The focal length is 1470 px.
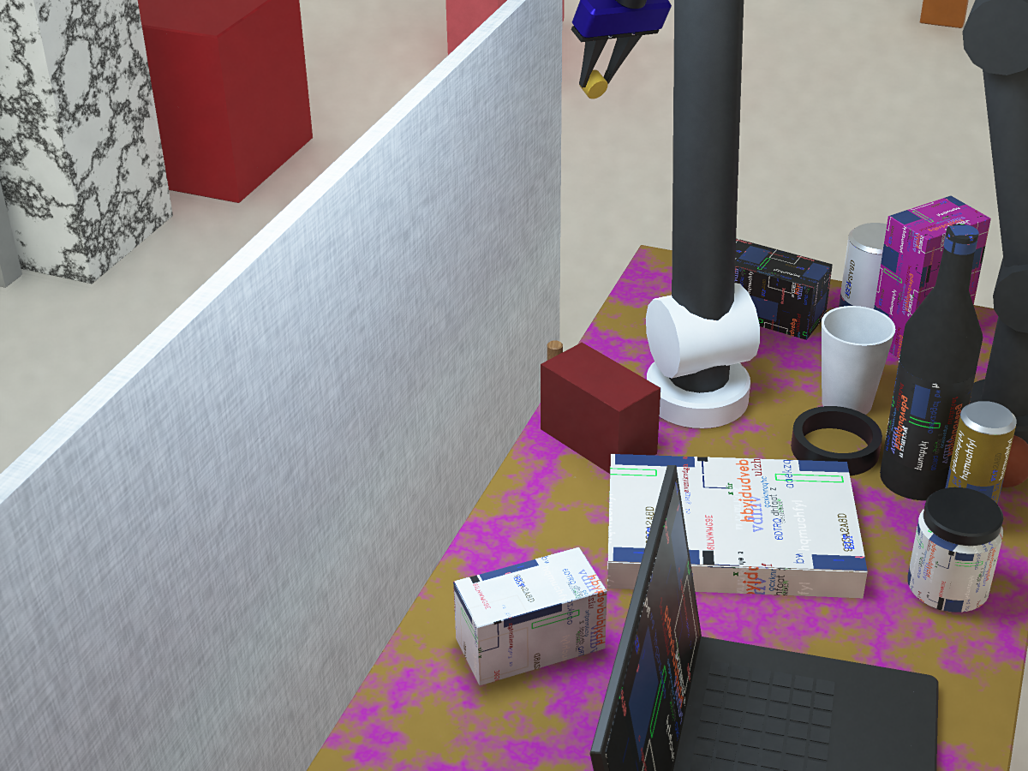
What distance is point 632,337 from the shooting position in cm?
180.2

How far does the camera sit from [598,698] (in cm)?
132.2

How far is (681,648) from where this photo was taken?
1276 millimetres

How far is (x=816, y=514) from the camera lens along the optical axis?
1.47 metres

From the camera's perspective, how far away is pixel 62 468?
1038 millimetres

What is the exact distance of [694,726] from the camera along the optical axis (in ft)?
4.20

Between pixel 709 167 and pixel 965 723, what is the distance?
1.954 ft

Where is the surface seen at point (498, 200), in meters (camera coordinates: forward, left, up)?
(1.773, 0.019, 0.224)

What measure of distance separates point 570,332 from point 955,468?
1.61 meters

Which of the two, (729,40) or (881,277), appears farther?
(881,277)

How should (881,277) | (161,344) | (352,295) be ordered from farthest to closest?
(881,277) > (352,295) > (161,344)

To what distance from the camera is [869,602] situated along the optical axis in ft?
4.66

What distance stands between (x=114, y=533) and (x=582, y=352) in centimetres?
64.1

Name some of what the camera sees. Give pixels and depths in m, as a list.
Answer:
- bottle (934,375): 1.453 m
- cylinder (595,85): 1.776 m

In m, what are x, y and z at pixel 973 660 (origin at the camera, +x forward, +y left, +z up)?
(1.355, -0.424, -0.254)

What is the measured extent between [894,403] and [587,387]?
31.8cm

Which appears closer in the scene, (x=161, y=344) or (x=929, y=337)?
(x=161, y=344)

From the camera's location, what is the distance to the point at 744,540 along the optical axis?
1.44 m
